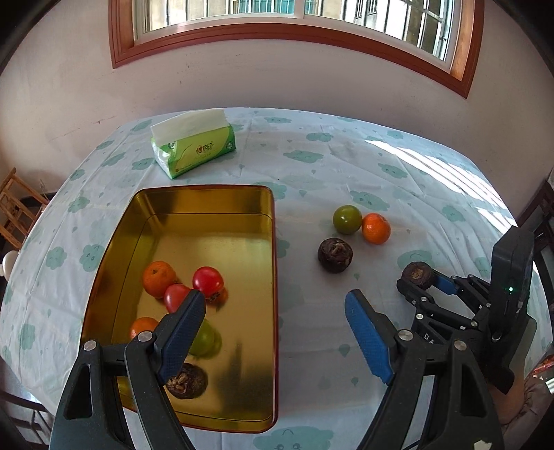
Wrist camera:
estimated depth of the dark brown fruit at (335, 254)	22 cm
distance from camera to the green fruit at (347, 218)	24 cm
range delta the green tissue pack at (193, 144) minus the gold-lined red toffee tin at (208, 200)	5 cm
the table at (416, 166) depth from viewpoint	40 cm
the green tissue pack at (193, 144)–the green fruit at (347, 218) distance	26 cm
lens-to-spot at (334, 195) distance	31 cm
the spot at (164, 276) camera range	18 cm
